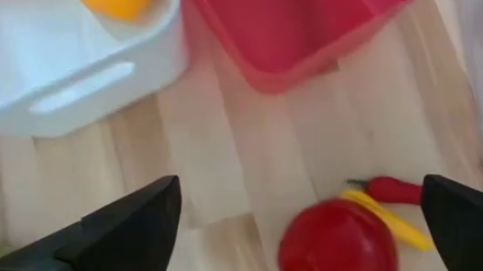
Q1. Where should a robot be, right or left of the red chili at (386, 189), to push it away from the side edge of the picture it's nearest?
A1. Right

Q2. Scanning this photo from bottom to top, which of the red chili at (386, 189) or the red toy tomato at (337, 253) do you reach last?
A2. The red chili

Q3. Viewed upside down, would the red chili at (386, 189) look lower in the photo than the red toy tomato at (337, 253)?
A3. Yes

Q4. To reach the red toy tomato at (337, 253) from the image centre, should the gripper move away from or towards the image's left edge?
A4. Away from

